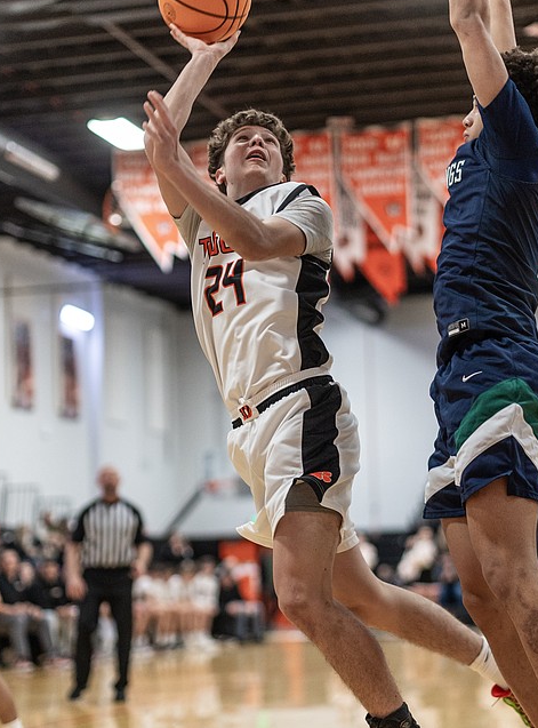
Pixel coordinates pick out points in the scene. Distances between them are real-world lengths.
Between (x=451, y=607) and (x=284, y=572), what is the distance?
709 inches

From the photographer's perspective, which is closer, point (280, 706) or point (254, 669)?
point (280, 706)

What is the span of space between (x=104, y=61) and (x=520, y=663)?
1105cm

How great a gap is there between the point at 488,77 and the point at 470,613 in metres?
1.48

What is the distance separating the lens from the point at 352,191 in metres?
14.2

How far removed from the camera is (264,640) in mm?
20743

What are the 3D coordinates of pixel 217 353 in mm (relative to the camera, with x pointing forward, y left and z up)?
(3783, 154, 31)

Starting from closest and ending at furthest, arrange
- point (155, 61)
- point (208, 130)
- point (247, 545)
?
point (155, 61)
point (208, 130)
point (247, 545)

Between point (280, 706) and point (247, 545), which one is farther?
point (247, 545)

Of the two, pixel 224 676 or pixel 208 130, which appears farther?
pixel 208 130

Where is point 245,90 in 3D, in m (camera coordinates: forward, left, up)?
(14.37, 0.27, 3.09)

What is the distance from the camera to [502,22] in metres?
3.88

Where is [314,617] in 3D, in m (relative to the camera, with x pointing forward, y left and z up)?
(3.35, -0.12, -0.68)

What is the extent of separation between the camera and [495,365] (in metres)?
3.26

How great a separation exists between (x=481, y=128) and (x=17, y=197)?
53.9 ft

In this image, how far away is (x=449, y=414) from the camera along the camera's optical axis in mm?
3323

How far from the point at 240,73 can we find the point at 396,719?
1118 centimetres

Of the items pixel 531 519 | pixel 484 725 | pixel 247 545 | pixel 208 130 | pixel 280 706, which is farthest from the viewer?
pixel 247 545

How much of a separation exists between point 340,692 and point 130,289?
55.0 feet

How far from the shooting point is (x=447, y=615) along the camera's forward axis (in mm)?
4074

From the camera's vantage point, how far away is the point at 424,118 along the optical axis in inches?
607

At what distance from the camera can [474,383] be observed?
3261 mm

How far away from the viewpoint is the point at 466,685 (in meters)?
10.6
